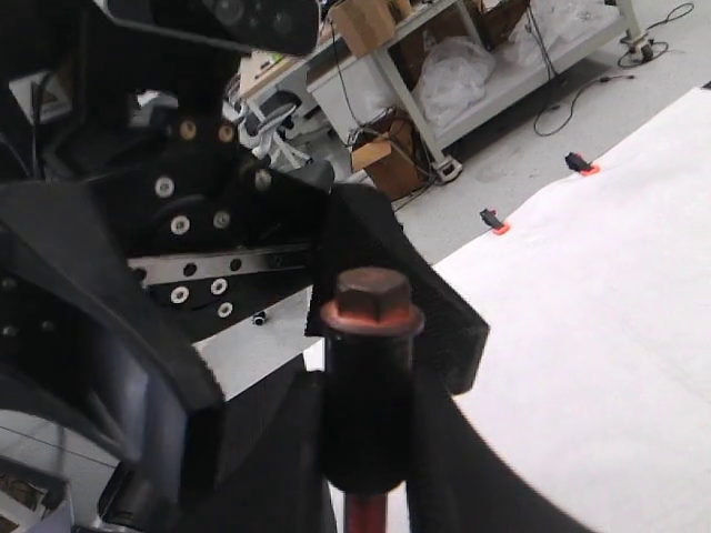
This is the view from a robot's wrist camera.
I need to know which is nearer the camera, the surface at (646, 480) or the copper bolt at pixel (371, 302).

The copper bolt at pixel (371, 302)

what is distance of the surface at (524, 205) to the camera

2.3 ft

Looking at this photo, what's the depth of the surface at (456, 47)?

8.3 ft

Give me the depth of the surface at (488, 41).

8.9 ft

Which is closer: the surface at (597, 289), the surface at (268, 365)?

The surface at (597, 289)

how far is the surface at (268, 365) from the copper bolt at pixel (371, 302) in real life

7.1 ft

